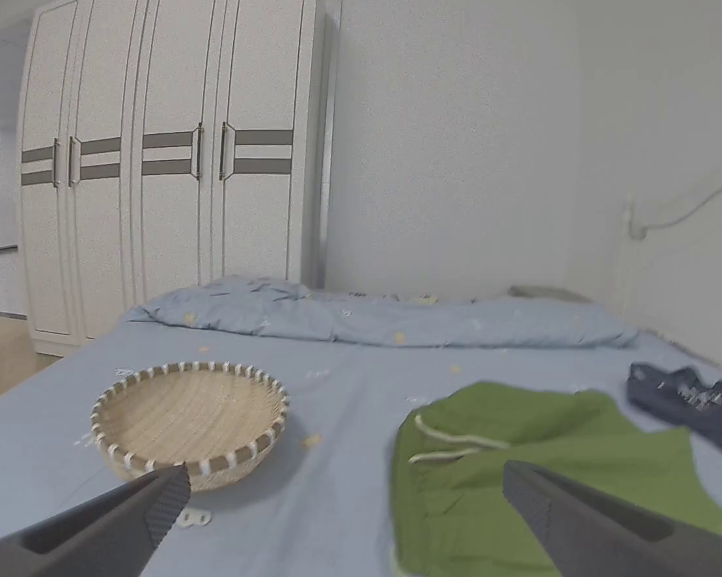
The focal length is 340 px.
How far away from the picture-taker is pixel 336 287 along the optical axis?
1972 mm

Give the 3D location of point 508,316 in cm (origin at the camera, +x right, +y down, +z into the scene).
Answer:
(47.3, 8.7, 103.0)

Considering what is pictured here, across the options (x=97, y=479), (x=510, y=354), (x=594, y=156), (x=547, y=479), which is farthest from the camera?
(x=594, y=156)

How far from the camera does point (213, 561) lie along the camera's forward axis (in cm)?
25.7

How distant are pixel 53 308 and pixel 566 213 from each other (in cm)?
304.5

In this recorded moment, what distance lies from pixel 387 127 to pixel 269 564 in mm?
1935

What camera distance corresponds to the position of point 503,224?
193.0cm

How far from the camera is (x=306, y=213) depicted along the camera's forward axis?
1486mm

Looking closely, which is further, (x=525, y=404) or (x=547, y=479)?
(x=525, y=404)

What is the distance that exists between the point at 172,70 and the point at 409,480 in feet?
5.53

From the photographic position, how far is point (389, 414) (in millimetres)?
566

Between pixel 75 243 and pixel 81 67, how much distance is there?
0.88 metres

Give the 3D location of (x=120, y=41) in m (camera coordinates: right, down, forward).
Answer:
(-1.097, -1.162, 1.126)

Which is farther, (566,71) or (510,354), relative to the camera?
(566,71)

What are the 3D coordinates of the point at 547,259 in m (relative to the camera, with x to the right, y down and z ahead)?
(1.186, -0.191, 1.990)

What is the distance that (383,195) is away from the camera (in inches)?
73.60

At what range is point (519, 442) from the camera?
436 mm

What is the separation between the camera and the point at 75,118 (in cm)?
119.0

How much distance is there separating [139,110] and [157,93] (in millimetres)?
113

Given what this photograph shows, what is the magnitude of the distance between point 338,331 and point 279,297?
290mm

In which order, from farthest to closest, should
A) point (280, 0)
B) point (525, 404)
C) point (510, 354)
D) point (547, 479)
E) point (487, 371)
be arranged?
point (280, 0), point (510, 354), point (487, 371), point (525, 404), point (547, 479)

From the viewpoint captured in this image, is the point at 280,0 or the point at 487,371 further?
the point at 280,0

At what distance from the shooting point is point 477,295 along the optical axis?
2.01 m
